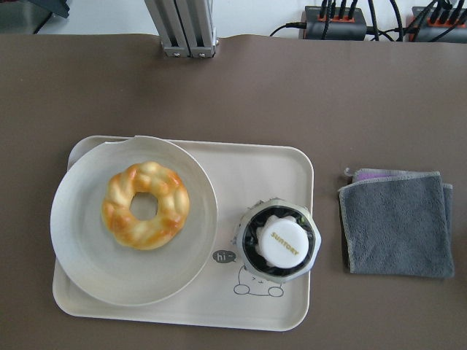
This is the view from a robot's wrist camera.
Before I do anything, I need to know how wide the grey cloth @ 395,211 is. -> It's about 0.129 m across.
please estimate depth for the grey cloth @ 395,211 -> The camera is 0.409 m from the grey cloth @ 395,211.
